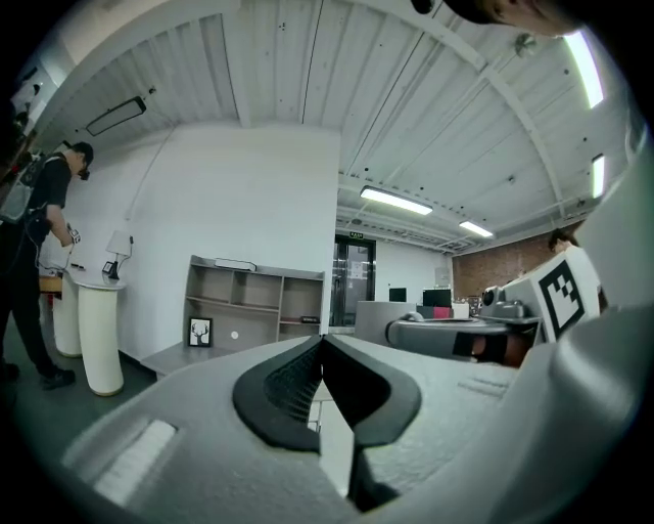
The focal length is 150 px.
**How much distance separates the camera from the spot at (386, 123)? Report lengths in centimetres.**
about 127.6 cm

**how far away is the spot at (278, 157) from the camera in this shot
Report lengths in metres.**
about 1.201 m

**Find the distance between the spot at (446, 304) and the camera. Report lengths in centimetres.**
about 199.7 cm

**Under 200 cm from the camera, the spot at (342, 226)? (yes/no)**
no

